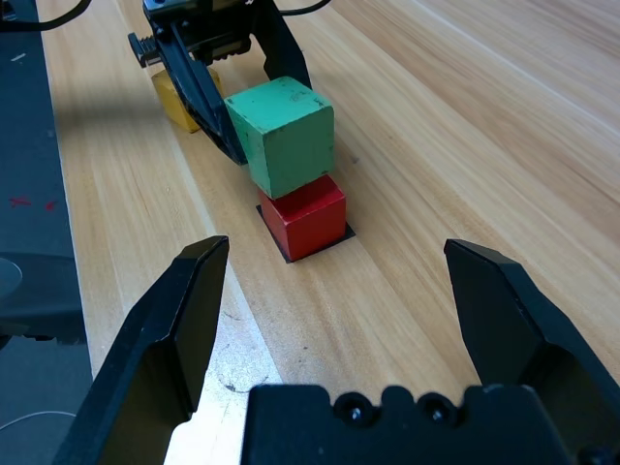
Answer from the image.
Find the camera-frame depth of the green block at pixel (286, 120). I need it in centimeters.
Approximately 17.4 cm.
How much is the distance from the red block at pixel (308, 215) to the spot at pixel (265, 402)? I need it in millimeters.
Best guess: 157 mm.
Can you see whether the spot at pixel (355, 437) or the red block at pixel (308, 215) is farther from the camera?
The red block at pixel (308, 215) lies farther out.
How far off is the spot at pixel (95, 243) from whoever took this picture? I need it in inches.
Depth: 10.1 in.
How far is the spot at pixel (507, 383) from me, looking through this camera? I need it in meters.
Somewhere near 0.089 m.
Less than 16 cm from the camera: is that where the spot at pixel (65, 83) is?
no
